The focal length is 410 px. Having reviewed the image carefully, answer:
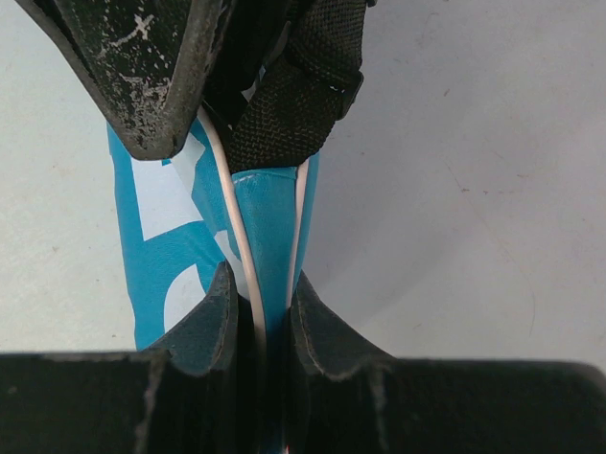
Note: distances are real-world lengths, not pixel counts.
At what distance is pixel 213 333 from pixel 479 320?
33.1 centimetres

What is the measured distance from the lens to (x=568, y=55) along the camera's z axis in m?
0.417

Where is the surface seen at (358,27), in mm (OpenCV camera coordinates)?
(14, -50, 105)

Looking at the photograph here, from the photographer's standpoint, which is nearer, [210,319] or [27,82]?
[210,319]

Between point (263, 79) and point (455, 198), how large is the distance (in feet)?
1.007

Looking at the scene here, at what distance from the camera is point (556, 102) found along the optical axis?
0.408 meters

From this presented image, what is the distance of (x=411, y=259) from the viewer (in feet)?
1.157

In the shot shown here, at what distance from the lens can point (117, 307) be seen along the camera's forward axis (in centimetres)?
28.7

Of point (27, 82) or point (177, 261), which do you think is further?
point (27, 82)

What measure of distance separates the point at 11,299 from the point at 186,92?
0.274 metres

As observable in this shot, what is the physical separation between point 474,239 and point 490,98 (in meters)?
0.132

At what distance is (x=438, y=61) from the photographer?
37.7 cm

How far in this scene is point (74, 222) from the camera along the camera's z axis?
285mm

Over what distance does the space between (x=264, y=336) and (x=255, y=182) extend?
37mm

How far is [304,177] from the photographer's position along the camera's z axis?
0.103 metres

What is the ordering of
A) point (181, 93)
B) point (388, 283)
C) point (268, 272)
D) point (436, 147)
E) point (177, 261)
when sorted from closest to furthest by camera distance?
point (181, 93) < point (268, 272) < point (177, 261) < point (388, 283) < point (436, 147)

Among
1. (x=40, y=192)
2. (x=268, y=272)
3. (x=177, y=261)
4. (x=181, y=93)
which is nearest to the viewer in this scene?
(x=181, y=93)

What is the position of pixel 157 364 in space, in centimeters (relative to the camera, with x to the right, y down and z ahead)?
(-1.3, 1.3, 3.7)

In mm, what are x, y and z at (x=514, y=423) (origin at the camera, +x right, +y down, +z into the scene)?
(16, 15, 32)

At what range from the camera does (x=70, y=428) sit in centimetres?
2.9

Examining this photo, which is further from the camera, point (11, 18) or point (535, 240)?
point (535, 240)

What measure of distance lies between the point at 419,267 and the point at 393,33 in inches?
8.10

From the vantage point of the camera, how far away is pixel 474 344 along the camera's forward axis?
36.1cm
